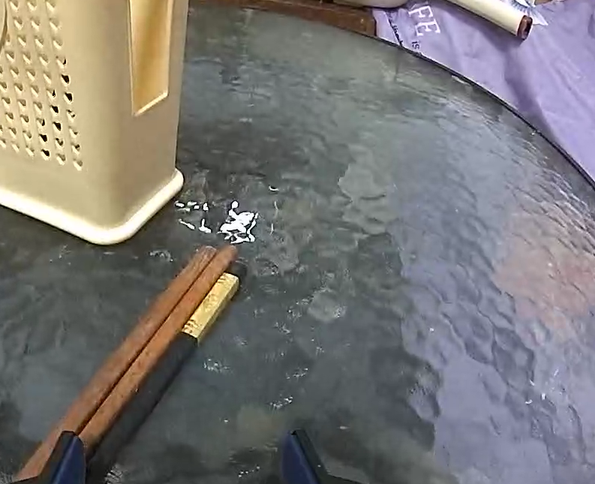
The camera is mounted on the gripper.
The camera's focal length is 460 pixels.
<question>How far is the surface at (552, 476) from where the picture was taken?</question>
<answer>145 millimeters</answer>
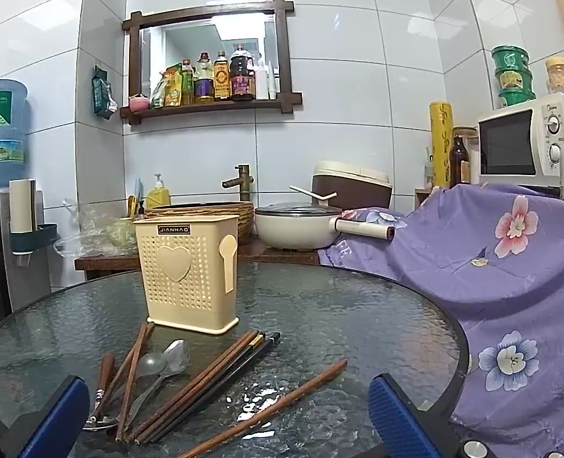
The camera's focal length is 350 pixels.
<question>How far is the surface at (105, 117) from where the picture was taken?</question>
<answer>1177 millimeters</answer>
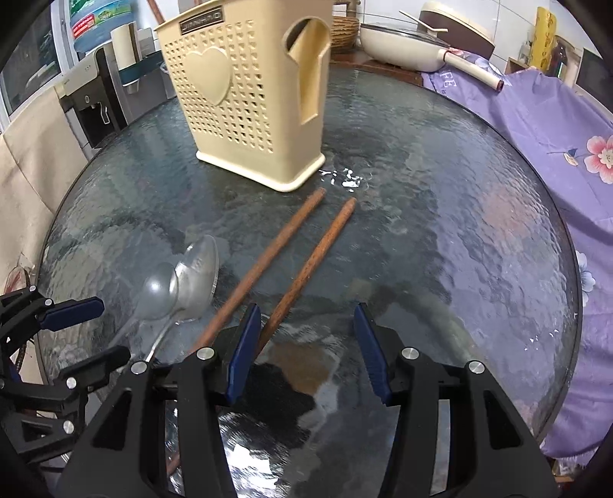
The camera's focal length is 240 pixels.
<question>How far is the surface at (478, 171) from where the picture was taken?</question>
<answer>216 millimeters</answer>
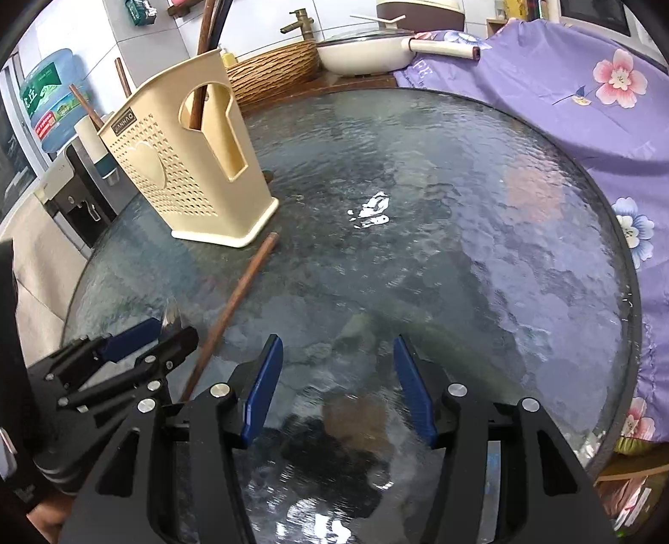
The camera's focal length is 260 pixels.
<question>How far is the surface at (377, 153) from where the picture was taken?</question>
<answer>266 millimeters</answer>
